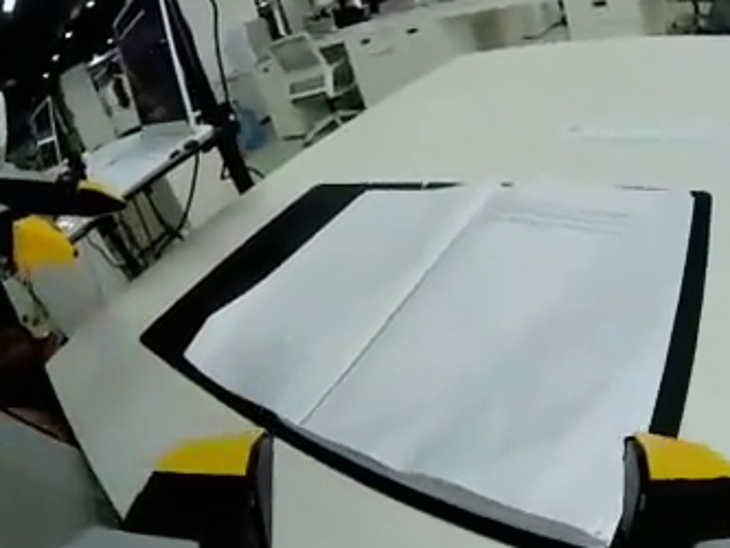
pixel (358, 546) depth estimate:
20.7 centimetres.
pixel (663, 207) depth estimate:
31.2 centimetres.
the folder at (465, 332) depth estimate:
29.0 centimetres.
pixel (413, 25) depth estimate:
247.6 centimetres.
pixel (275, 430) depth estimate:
29.3 centimetres.
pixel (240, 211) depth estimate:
66.6 centimetres.
